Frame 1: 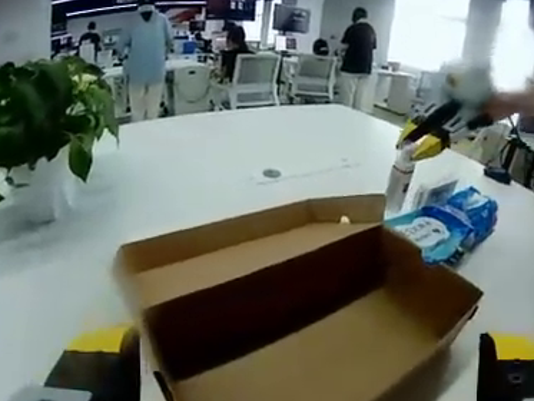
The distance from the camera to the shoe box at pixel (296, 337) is 30cm.
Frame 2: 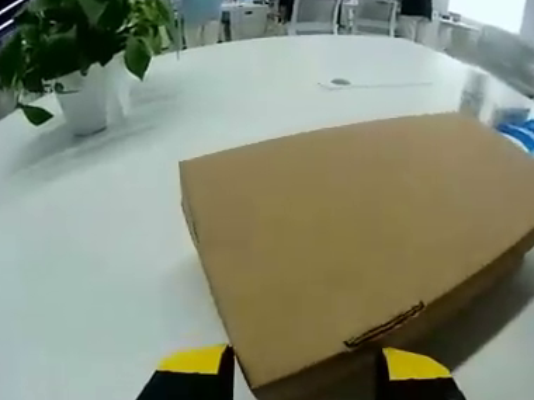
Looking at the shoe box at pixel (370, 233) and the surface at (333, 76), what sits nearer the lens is the shoe box at pixel (370, 233).
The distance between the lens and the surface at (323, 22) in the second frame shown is 235cm.
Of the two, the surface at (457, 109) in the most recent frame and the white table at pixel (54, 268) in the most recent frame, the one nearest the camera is the white table at pixel (54, 268) in the most recent frame.
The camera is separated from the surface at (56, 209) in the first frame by 47cm.
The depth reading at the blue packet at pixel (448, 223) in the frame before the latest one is 43cm.
